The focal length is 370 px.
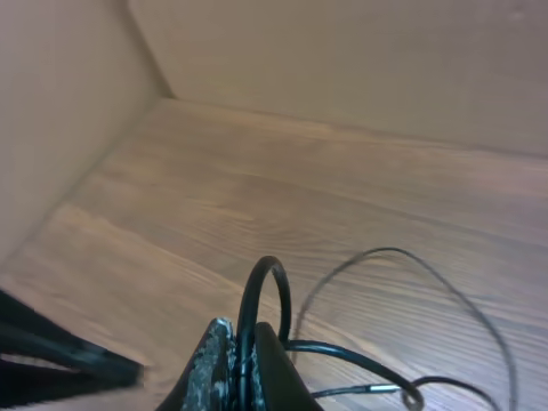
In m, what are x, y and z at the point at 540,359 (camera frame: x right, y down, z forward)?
(0.299, 0.173, 0.435)

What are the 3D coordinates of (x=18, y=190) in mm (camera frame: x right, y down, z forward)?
(-547, -33, 755)

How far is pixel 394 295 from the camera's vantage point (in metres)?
0.52

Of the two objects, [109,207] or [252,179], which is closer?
[252,179]

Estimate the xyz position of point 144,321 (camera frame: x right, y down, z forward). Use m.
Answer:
(-0.212, 0.189, 0.592)

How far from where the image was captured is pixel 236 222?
666 millimetres

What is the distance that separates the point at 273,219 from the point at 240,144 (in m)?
0.22

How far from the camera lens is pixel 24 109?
72.1 cm

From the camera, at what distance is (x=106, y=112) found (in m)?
0.88

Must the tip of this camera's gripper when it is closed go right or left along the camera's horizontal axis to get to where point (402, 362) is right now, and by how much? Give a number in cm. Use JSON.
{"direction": "right", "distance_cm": 16.4}

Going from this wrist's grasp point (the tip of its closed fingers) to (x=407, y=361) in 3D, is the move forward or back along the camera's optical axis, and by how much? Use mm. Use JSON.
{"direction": "forward", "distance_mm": 371}

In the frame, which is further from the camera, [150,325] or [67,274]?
[67,274]

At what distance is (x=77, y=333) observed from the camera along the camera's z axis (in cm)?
61.1

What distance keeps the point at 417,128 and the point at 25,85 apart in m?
0.76

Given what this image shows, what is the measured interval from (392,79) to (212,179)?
14.80 inches

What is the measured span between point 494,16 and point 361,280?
38.2cm

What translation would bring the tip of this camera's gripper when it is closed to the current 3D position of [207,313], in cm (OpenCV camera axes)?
(-9.8, 13.4, 47.8)

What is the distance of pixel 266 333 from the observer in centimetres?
8.4

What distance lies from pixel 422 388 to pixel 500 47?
44.4 centimetres

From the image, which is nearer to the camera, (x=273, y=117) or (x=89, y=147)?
(x=273, y=117)

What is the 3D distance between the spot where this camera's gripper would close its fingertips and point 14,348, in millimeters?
103

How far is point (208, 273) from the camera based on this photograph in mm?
616

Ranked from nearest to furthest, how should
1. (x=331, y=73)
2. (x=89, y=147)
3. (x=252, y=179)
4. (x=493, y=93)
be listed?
(x=493, y=93) < (x=331, y=73) < (x=252, y=179) < (x=89, y=147)

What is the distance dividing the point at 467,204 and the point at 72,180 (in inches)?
32.38

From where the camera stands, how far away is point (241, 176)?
73.1cm

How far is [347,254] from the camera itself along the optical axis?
0.57 meters

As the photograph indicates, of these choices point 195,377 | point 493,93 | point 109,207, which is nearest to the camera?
point 195,377
